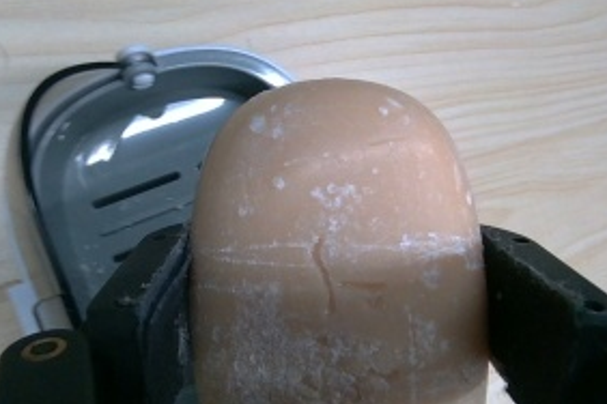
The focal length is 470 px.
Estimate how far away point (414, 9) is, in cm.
23.1
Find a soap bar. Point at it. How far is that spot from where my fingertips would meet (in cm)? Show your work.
Where the fingertips would meet: at (332, 259), depth: about 11.4 cm
Soap bar: at (339, 286), depth: about 7.8 cm
Forward = object depth - fingertip depth = 7.8 - 11.4 = -3.6 cm
Right of the fingertips: about -0.2 cm
Down from the fingertips: about 0.2 cm
Straight-line distance = sqrt(forward^2 + right^2 + down^2) = sqrt((-3.6)^2 + (-0.2)^2 + 0.2^2) = 3.6 cm
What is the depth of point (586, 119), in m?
0.27
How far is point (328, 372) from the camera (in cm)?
7.8
